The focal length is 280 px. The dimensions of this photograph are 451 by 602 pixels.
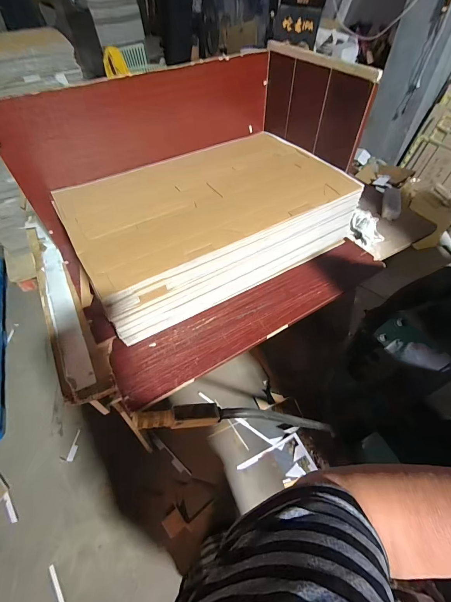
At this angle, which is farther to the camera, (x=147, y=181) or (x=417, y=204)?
(x=417, y=204)

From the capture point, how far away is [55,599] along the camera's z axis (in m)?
1.002

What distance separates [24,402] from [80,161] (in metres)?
1.214

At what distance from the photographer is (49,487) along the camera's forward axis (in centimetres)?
123.0

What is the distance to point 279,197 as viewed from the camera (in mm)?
778

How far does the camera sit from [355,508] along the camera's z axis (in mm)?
223

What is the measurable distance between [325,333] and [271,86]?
114.2cm

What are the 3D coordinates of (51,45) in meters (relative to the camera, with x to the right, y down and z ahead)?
(-0.825, -1.209, 1.343)

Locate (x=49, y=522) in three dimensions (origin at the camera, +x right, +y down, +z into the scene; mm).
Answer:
(-725, 908, 1167)

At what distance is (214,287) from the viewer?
73.3 centimetres

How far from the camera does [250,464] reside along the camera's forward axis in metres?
1.245

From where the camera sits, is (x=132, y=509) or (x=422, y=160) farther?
(x=422, y=160)

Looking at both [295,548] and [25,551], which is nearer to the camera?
[295,548]

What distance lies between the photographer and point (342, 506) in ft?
0.730

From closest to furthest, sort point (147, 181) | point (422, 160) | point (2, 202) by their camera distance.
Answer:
point (147, 181) → point (2, 202) → point (422, 160)

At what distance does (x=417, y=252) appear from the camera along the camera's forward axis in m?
2.100

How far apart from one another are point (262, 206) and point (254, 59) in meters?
0.513

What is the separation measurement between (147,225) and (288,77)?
2.064ft

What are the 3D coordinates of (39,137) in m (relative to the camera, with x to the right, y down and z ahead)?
(-0.489, -0.430, 0.747)

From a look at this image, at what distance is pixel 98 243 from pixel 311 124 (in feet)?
2.344

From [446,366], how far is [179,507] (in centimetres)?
109.5

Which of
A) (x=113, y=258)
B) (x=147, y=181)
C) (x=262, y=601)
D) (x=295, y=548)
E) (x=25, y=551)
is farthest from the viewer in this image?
(x=25, y=551)

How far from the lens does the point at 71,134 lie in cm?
79.3
